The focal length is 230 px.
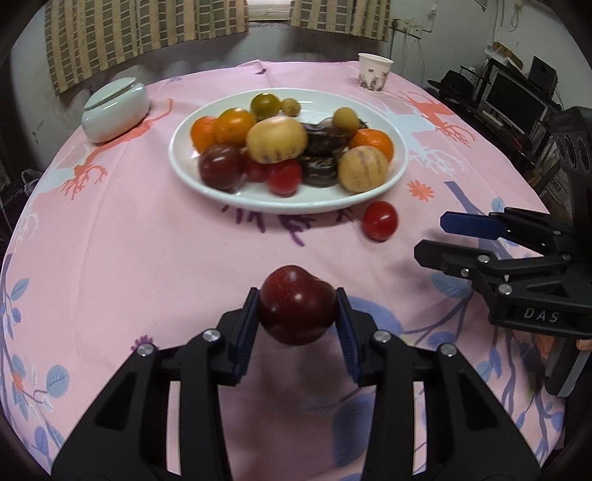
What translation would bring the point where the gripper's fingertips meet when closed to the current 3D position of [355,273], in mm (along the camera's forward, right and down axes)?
(30, 43, -7)

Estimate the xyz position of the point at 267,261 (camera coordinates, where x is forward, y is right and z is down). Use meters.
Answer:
(0.162, -0.020, 0.019)

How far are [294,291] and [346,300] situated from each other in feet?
0.087

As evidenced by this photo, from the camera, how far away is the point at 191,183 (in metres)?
0.154

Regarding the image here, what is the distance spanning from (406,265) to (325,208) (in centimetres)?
8.1

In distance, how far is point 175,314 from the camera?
13.3cm

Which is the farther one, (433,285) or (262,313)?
(433,285)

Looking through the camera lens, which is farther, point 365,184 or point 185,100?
point 185,100

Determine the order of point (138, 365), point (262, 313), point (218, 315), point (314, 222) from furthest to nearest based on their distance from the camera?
point (314, 222) → point (218, 315) → point (262, 313) → point (138, 365)

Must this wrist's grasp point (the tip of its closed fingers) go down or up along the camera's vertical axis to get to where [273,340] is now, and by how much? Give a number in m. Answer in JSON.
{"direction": "down", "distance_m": 0.031}

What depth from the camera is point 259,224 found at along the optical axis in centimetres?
18.0

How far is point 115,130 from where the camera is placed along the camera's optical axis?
253 mm

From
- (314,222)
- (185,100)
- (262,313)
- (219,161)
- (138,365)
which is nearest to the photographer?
(138,365)

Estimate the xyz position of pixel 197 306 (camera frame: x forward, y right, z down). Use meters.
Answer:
(0.139, -0.067, 0.049)

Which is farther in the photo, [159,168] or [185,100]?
[185,100]

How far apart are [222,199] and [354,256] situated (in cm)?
10.4

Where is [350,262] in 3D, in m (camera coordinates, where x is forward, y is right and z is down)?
(0.165, 0.041, 0.020)

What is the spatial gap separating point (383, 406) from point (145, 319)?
15.4 centimetres

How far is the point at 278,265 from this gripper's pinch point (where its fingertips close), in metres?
0.035

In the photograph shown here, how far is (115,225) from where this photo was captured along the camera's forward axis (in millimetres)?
166

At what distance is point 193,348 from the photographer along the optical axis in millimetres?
68

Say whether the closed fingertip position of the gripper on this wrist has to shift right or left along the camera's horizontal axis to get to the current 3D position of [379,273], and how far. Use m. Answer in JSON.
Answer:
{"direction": "right", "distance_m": 0.062}

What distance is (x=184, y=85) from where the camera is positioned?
0.375m

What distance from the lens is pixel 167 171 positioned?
0.211 meters

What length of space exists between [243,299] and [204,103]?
32.9cm

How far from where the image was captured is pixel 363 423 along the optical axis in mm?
99

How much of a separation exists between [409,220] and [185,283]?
0.649ft
